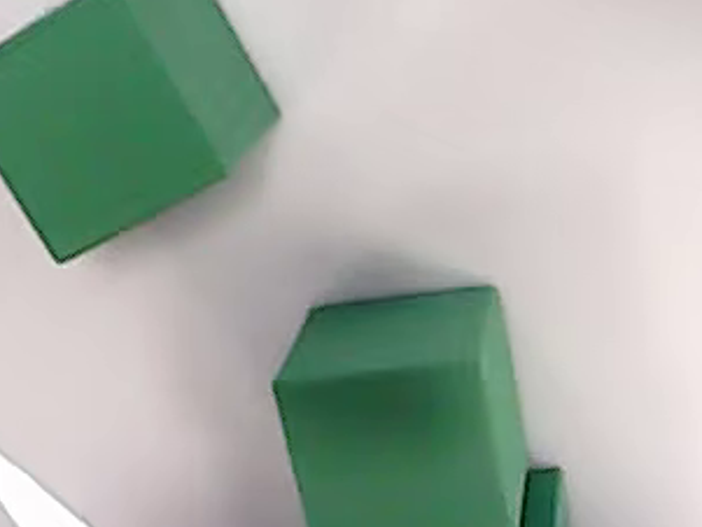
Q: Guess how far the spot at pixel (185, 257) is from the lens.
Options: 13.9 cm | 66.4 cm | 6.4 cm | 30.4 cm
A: 13.9 cm
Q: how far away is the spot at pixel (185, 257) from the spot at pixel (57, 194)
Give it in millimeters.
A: 23 mm
